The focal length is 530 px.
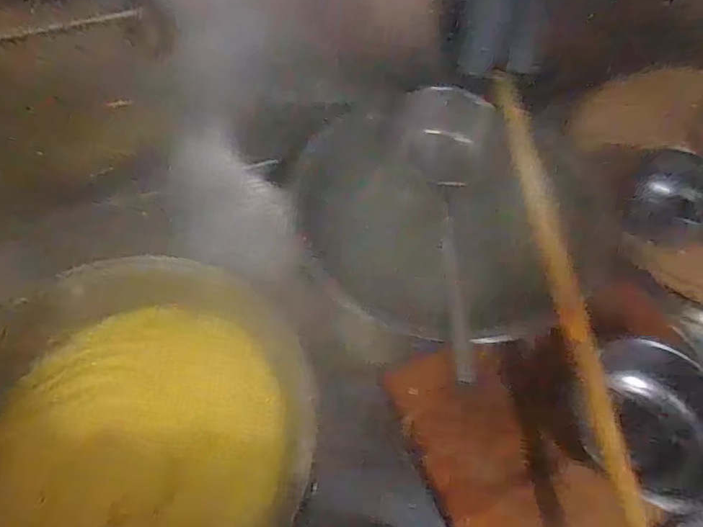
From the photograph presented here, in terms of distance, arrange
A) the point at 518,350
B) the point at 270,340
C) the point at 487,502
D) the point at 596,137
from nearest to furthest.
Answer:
1. the point at 487,502
2. the point at 518,350
3. the point at 270,340
4. the point at 596,137

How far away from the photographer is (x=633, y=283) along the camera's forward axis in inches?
33.33

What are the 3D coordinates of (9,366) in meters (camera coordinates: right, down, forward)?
(-0.494, 0.148, 0.784)

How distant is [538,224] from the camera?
732 millimetres

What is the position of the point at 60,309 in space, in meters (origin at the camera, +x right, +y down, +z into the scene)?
(-0.439, 0.069, 0.815)

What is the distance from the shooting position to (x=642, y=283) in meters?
0.837

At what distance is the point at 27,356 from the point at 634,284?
94.2 centimetres

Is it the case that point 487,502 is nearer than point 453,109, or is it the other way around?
point 487,502

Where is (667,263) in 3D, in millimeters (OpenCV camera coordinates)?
(496, -1, 814)

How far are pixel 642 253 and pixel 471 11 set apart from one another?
478 mm

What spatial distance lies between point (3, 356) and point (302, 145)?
54.2cm

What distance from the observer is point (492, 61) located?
2.822 ft

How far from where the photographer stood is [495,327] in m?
0.742

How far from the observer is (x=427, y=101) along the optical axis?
0.905 meters

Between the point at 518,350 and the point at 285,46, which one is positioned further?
the point at 285,46

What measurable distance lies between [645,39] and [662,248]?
335mm

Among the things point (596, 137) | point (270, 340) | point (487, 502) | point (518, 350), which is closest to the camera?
point (487, 502)

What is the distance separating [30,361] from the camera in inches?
31.30

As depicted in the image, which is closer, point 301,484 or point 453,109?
point 301,484

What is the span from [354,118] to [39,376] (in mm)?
634

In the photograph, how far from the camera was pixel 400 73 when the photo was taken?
2.948ft

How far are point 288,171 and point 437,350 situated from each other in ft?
1.224

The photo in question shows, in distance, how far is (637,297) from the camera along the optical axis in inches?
33.03
